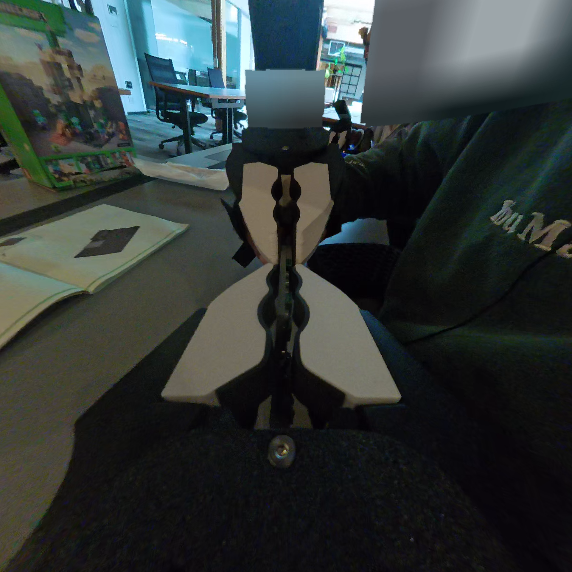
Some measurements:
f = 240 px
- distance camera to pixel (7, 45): 36.0 cm
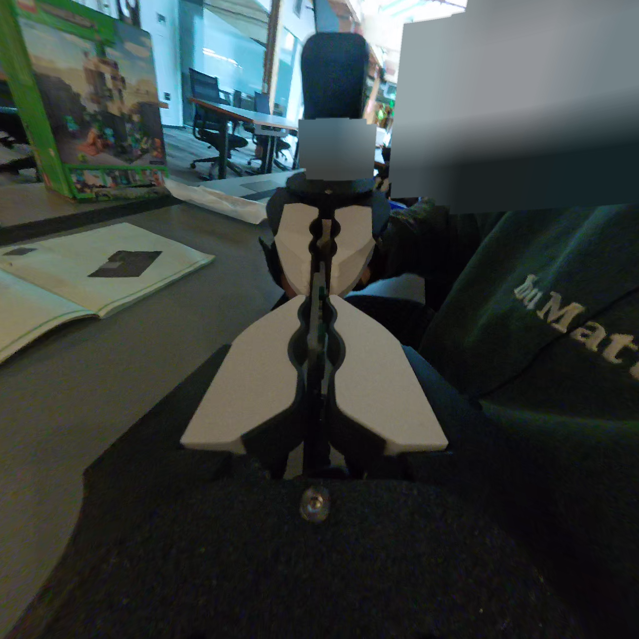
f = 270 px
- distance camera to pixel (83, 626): 3.6 cm
